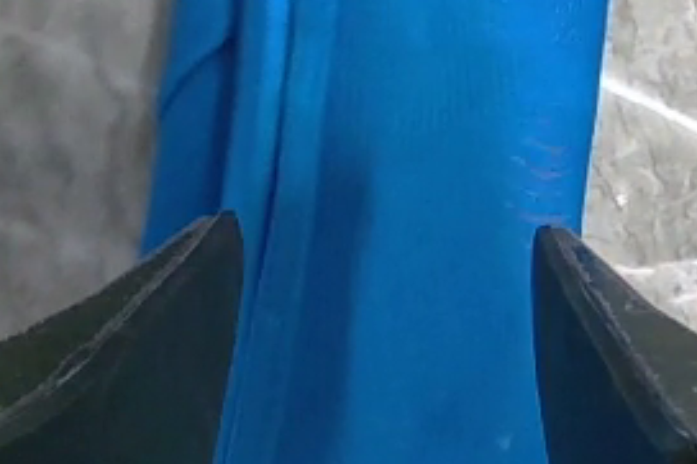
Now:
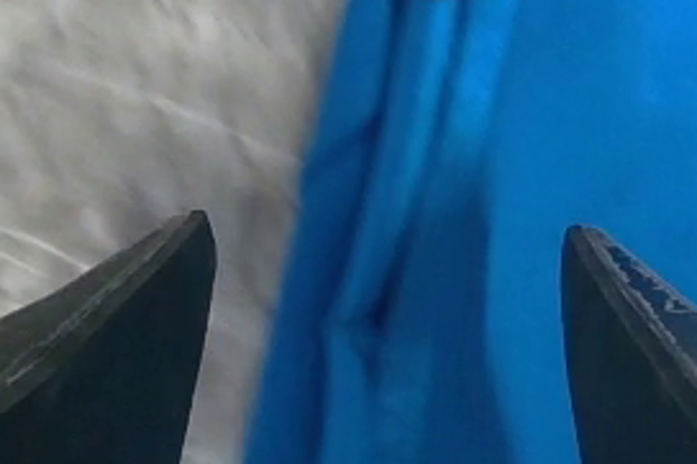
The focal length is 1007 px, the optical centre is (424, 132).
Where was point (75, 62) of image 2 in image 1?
out of view
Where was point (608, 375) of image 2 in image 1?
on the gripper
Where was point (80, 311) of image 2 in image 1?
on the gripper
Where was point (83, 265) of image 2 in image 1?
out of view
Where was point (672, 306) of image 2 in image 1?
on the gripper
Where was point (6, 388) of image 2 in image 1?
on the gripper
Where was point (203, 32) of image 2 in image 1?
out of view
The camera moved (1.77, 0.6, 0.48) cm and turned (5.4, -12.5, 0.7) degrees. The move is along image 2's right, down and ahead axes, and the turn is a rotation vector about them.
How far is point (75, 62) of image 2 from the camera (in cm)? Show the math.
Match in image 1: out of view, so can't triangulate
Depth by eye ≈ 19.6 cm
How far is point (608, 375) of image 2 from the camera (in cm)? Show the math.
Match in image 1: it moves with the camera, so can't triangulate
Depth by eye ≈ 11.8 cm
